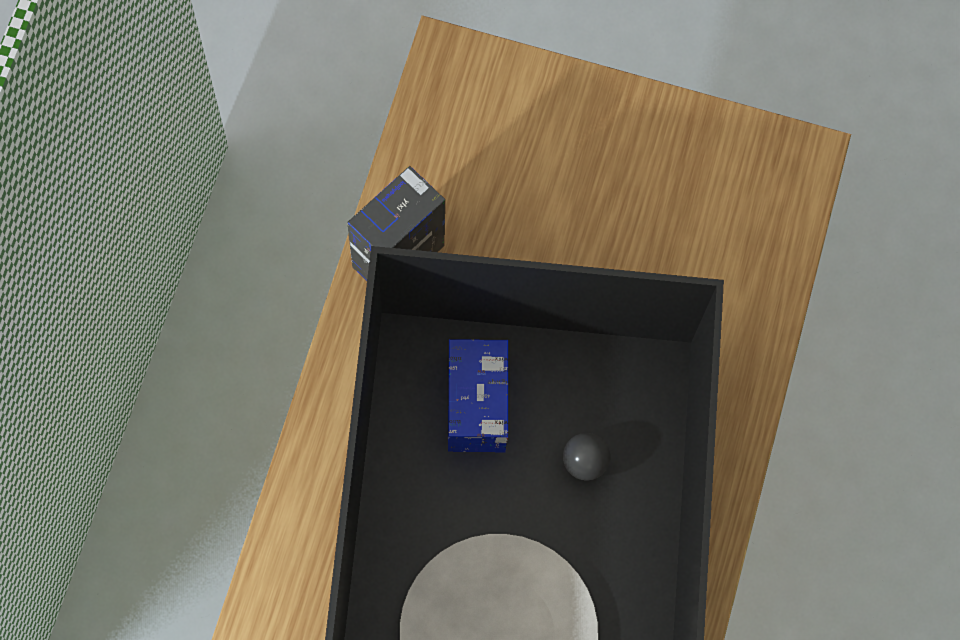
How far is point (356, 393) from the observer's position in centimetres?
207.8

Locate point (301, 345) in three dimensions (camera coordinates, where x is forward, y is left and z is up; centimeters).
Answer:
(304.6, 28.8, -4.1)

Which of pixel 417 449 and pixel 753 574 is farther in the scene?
pixel 753 574

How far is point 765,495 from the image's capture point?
2.990 meters

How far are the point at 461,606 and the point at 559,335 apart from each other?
357 millimetres

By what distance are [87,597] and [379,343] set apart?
86.0cm

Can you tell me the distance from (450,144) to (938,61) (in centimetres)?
118.3

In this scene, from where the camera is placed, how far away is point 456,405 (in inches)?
87.54

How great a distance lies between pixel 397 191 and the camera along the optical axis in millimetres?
2216

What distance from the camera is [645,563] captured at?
2247mm

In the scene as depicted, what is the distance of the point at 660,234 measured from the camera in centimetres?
238.0

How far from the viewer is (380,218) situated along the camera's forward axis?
7.234 ft

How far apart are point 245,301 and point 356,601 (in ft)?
3.103

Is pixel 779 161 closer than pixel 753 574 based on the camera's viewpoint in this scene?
Yes

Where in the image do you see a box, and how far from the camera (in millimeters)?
(398, 220), 2205 millimeters

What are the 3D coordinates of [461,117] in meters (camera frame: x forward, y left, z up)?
(2.422, 0.024, 0.260)

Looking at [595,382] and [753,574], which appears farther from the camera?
[753,574]

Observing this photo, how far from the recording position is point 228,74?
3189 millimetres
